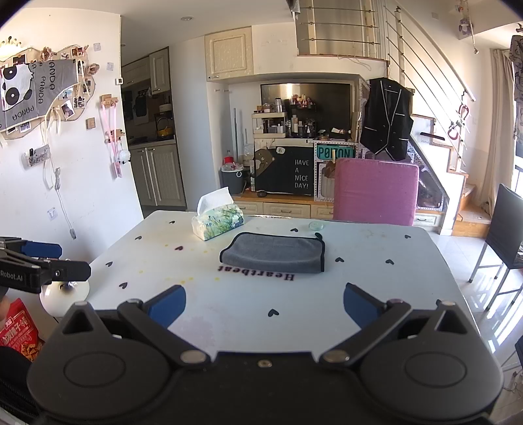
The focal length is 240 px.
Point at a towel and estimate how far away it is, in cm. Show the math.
Pixel: (276, 252)
Edges: (220, 253), (324, 253)
Apparent size = 324 − 220 = 104 px
Physical size ≈ 29.7 cm
Distance from the camera = focal length × physical size / apparent size = 240 × 29.7 / 104 = 68.5 cm
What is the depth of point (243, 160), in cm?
272.3
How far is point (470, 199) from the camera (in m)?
2.200
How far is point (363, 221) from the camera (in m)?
1.978
